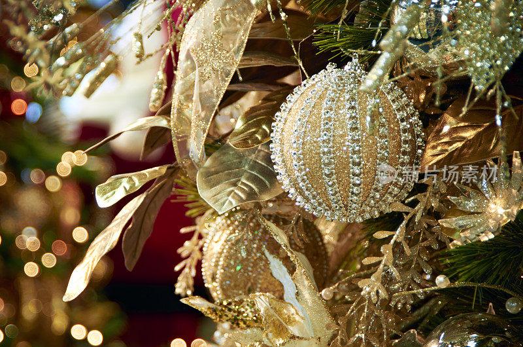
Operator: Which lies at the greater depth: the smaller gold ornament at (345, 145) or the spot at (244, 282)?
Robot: spot at (244, 282)
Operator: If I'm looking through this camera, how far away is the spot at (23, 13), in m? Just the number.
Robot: 0.475
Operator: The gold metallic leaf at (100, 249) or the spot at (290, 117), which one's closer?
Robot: spot at (290, 117)
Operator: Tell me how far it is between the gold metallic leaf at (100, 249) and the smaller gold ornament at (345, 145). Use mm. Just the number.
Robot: 202
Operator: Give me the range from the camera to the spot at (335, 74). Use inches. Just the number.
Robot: 17.8
